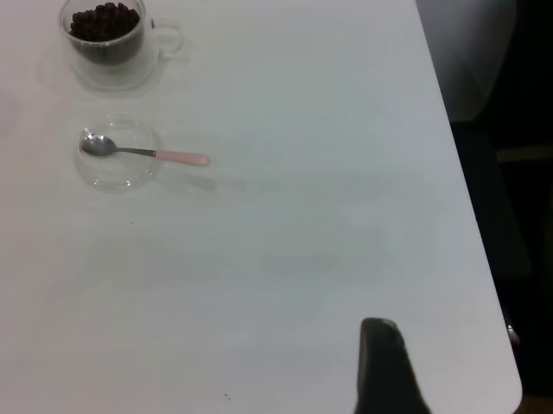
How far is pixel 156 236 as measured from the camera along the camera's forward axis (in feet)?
1.620

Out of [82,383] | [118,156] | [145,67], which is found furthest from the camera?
[145,67]

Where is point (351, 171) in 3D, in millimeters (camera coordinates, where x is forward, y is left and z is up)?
(537, -81, 42)

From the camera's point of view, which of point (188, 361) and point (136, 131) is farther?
point (136, 131)

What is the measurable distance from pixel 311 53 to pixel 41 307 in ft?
1.288

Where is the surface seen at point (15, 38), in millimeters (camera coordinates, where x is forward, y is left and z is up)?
(604, 293, 198)

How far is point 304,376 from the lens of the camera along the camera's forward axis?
0.438 m

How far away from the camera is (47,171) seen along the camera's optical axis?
1.715 feet

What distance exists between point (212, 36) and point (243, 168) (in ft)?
0.611

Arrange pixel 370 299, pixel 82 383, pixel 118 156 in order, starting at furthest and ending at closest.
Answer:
pixel 118 156 → pixel 370 299 → pixel 82 383

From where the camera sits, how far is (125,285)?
18.52 inches

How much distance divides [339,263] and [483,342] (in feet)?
0.458

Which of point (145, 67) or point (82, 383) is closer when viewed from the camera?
point (82, 383)

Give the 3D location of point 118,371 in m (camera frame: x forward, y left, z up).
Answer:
(0.435, 0.126, -0.131)

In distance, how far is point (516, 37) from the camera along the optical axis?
0.787 metres

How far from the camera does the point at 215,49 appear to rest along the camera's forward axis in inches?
23.97

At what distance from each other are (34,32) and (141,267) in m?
0.328

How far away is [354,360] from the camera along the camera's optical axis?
17.53 inches

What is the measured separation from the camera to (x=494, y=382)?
44.1cm

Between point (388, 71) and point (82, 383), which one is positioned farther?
point (388, 71)

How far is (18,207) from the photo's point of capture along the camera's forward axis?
0.503 meters

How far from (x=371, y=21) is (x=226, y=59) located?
18.3 cm

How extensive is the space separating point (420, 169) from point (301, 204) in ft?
0.429
